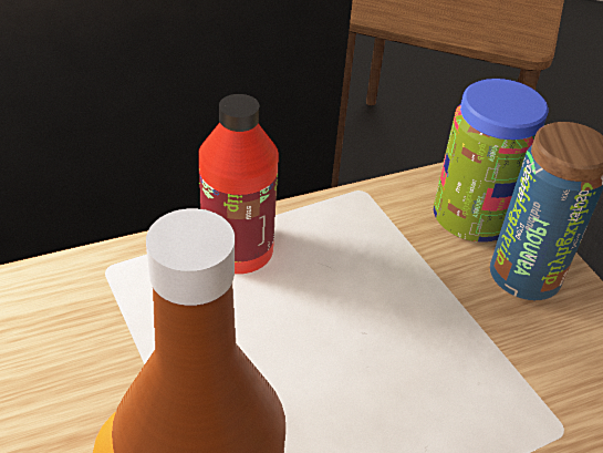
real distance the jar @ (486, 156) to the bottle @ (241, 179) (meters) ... 0.201
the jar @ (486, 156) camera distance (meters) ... 0.638
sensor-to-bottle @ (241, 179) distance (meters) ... 0.590
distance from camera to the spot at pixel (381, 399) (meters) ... 0.581
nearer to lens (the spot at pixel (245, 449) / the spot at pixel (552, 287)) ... spot at pixel (245, 449)
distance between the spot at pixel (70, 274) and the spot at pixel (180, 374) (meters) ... 0.387
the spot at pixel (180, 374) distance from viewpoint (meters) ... 0.294
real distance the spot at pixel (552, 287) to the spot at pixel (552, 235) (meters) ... 0.064
